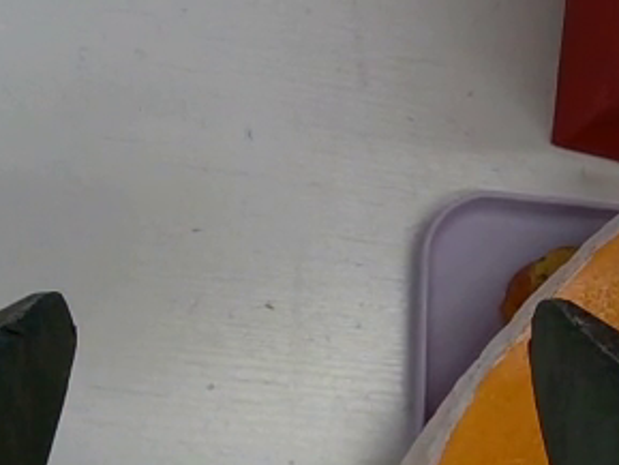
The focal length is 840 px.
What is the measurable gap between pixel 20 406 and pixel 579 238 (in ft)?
1.063

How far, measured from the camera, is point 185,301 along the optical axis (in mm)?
369

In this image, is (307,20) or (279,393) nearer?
(279,393)

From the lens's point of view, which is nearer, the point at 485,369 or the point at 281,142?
the point at 485,369

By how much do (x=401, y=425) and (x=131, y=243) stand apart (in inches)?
5.62

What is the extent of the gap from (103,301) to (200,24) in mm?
139

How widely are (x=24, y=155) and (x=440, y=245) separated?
7.55 inches

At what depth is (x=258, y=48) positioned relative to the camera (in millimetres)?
403

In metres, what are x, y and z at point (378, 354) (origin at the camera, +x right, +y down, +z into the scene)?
(0.031, 0.054, 0.375)

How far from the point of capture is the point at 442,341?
378 millimetres

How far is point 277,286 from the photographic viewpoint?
37.6 cm

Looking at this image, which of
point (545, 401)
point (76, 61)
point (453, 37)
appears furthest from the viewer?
point (453, 37)

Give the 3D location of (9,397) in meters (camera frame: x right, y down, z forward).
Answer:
(-0.044, 0.024, 0.123)

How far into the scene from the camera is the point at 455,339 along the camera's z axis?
14.92 inches

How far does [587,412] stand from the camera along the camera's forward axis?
0.379 ft

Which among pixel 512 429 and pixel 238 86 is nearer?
pixel 512 429

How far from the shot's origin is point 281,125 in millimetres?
395

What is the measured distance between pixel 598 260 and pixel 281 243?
0.137 m

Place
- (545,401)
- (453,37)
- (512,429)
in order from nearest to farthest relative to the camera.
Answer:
(545,401) → (512,429) → (453,37)

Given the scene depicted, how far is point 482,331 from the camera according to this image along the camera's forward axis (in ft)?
1.253

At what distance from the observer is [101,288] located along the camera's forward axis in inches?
14.38

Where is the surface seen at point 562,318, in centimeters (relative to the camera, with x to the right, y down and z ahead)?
(3.9, 1.3, 13.0)

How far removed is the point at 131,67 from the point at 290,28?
78 millimetres
